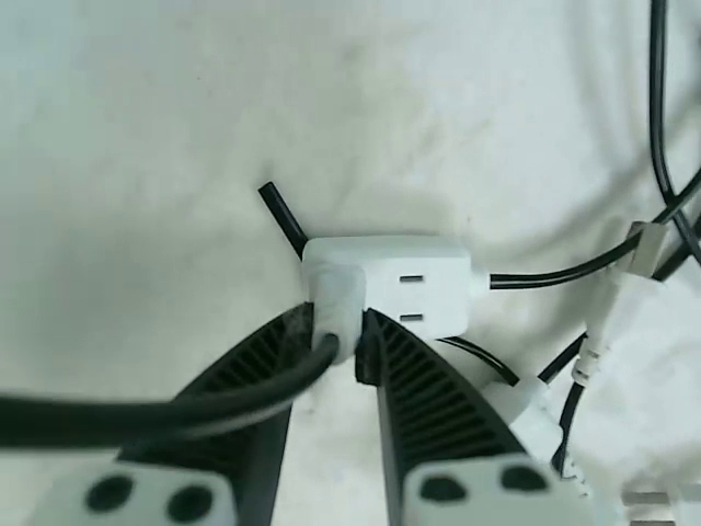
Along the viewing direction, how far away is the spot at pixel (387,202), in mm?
156 mm.
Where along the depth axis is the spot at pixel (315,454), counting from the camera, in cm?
17.7 cm.
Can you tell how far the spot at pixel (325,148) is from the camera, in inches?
6.0 in.
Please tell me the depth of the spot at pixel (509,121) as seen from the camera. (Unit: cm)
15.0 cm.
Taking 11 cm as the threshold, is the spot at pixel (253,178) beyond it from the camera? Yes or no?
Yes.
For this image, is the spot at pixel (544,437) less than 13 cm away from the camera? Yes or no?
No.
